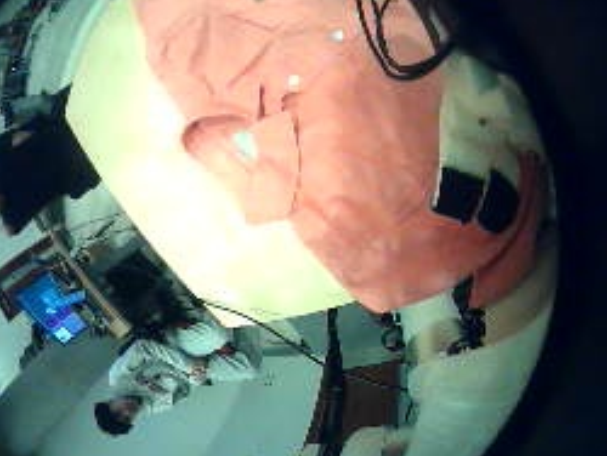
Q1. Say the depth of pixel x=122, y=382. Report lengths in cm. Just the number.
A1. 42.9

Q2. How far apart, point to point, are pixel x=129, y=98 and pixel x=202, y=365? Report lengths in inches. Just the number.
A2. 51.7

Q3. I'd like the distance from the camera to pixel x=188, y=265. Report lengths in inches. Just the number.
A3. 12.5

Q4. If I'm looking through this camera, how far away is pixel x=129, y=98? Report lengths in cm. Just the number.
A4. 16.8

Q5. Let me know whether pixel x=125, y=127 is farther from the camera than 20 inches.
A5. No.

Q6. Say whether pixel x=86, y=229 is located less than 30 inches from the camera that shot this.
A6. No.

